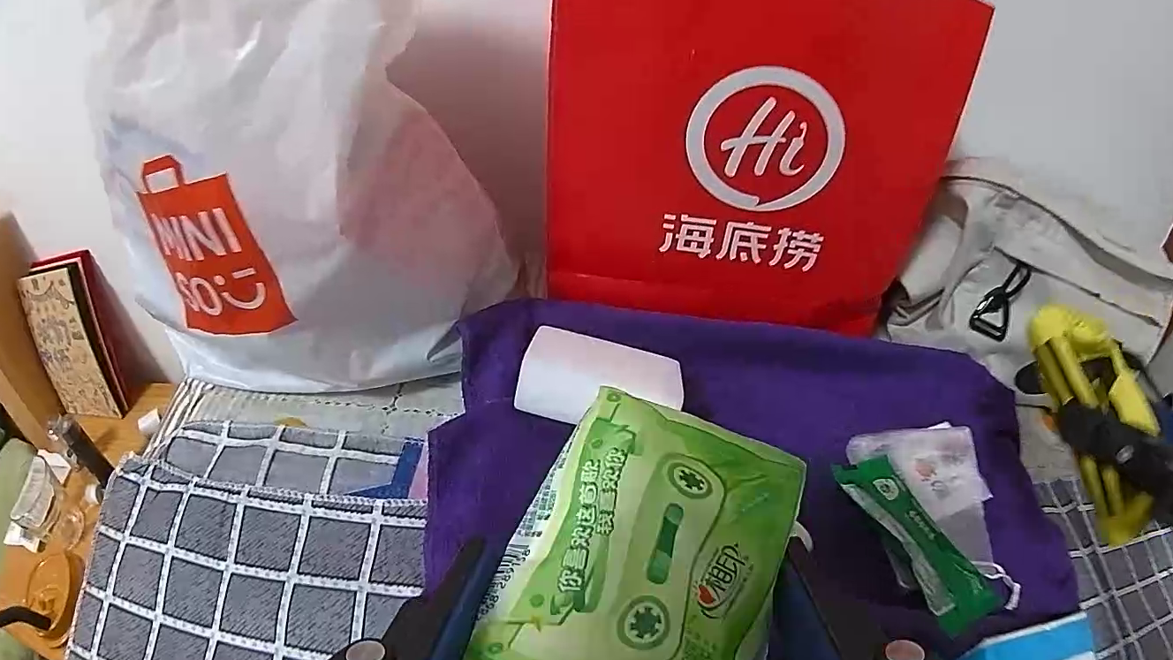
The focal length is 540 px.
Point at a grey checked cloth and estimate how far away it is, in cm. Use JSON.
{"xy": [228, 573], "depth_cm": 22.0}
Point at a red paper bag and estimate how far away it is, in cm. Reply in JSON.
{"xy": [758, 123], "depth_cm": 24.4}
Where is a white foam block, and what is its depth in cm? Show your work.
Pixel: (599, 370)
Opposite edges: (520, 365), (682, 405)
Apparent size = √((682 − 520)² + (405 − 365)²) = 167 px
Real size ≈ 8.1 cm
Distance = focal length × real size ÷ apparent size = 540 × 8.1 ÷ 167 = 26.2 cm
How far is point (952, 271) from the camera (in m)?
0.334
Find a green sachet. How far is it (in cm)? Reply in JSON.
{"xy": [917, 547], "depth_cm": 25.9}
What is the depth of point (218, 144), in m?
0.149
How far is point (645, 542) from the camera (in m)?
0.101
